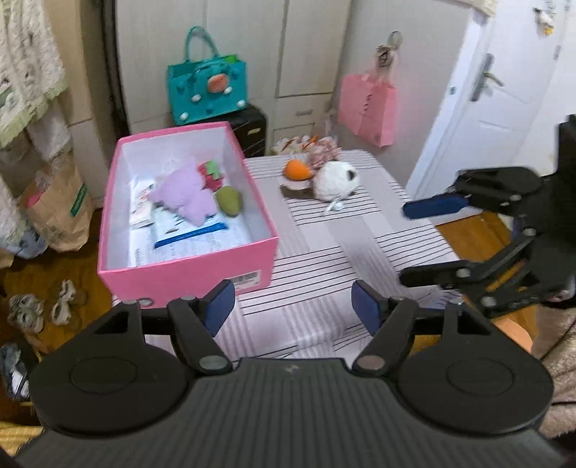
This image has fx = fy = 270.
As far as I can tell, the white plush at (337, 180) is 47 cm from the camera.
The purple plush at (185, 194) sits 39 cm from the camera.
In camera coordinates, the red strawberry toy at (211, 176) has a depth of 46 cm.
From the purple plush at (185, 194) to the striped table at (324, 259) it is 24 cm.
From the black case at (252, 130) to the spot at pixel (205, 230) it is 72 cm.
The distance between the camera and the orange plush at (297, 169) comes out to 52 cm.
